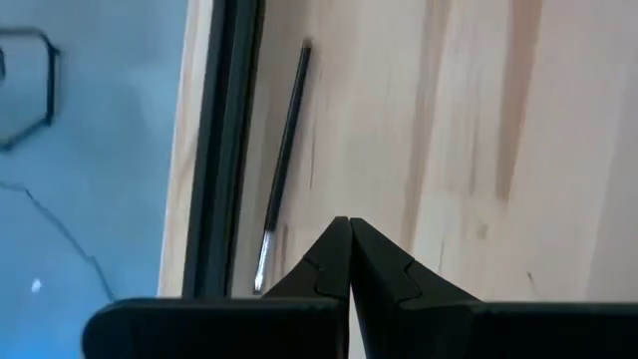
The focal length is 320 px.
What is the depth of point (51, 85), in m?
1.099
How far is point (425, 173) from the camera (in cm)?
16.2
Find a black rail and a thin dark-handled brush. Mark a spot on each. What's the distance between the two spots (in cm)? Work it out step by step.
Black rail: at (221, 150), depth ≈ 15.6 cm
Thin dark-handled brush: at (286, 159), depth ≈ 17.0 cm
Gap in the image plane ≈ 3.0 cm
Depth gap = 17.0 − 15.6 = 1.4 cm
Straight-line distance = √(gap in the image plane² + depth gap²) = √(3.0² + 1.4²) = 3.3 cm
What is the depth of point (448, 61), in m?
0.158
